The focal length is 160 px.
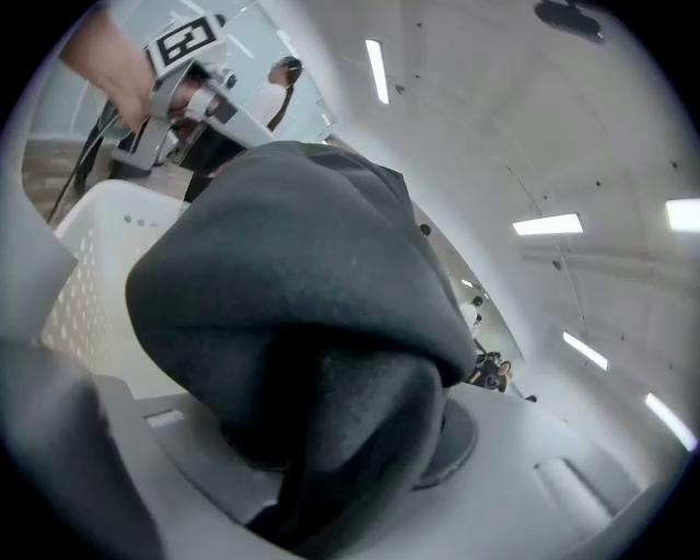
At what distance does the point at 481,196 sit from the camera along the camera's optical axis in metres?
2.607

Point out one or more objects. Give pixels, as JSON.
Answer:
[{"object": "basket wall", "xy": [98, 253]}, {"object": "dark cloth", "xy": [294, 295]}]

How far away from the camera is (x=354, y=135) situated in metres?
2.939

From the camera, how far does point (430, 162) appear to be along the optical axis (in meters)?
2.735

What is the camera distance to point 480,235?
2.783 metres

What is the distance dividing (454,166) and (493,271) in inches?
91.46

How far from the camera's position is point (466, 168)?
8.393ft

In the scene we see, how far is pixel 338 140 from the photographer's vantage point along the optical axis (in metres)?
3.111

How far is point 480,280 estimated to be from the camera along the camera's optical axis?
115.28 inches

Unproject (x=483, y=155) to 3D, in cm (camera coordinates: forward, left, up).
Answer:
(202.3, -238.4, 225.2)

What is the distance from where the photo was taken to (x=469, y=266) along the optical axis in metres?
2.939

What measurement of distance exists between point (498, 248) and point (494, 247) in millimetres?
84

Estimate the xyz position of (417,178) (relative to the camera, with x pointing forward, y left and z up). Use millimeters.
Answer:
(2871, -1345, 2074)

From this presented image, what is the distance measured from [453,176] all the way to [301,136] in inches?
126.71
